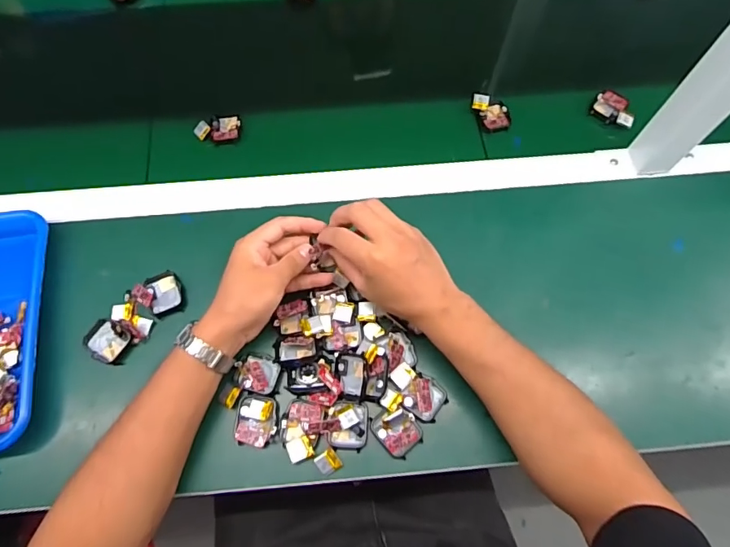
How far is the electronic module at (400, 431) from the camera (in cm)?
44.6
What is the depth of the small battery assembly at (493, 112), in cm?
59.1
